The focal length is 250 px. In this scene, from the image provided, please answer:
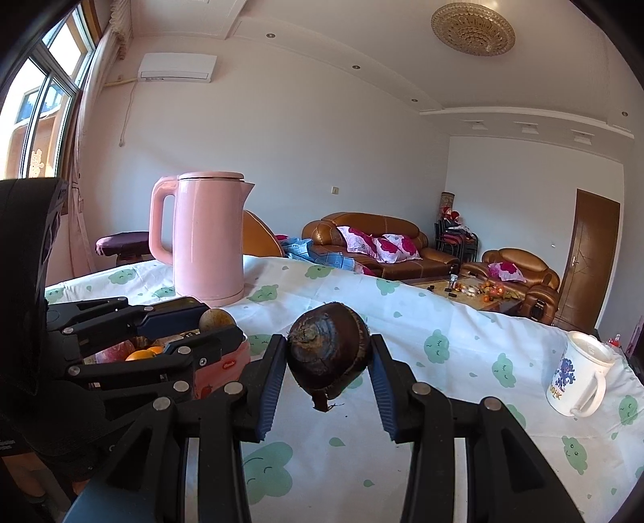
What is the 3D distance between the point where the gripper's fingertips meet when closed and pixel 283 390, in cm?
14.3

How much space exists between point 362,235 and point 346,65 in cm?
225.2

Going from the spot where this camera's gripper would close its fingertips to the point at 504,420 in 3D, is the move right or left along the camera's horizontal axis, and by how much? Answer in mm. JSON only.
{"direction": "right", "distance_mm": 54}

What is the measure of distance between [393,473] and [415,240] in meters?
3.551

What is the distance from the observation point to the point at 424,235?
3.630 meters

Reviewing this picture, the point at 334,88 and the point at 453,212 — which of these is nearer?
the point at 334,88

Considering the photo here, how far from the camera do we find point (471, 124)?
302.4cm

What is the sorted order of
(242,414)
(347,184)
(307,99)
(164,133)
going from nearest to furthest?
(242,414) → (164,133) → (307,99) → (347,184)

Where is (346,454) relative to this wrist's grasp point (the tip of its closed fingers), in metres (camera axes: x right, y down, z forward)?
(0.017, 0.112, 0.039)

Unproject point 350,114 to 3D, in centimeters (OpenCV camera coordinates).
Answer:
(33.2, -210.8, 269.3)

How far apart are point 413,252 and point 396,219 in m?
0.624

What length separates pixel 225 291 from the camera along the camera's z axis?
0.404 meters

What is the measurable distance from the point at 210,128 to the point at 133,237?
127.1 centimetres

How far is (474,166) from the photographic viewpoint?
3524mm

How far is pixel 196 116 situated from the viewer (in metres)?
1.790

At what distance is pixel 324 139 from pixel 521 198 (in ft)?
10.526

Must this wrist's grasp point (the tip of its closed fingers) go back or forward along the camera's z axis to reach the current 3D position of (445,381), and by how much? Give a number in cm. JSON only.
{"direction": "forward", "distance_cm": 13.7}

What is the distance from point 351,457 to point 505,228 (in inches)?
170.43

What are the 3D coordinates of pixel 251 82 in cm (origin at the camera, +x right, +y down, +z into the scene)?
(-78.1, -207.6, 193.9)

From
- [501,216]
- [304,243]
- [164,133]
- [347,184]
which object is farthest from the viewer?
[501,216]

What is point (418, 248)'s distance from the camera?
132.24 inches

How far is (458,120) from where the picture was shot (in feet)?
10.050

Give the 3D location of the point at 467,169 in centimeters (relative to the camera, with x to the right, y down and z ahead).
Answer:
(260.0, -195.9, 365.0)

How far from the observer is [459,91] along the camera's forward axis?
229.9cm

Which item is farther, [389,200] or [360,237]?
[389,200]

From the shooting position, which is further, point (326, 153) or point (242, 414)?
point (326, 153)

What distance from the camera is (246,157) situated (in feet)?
7.323
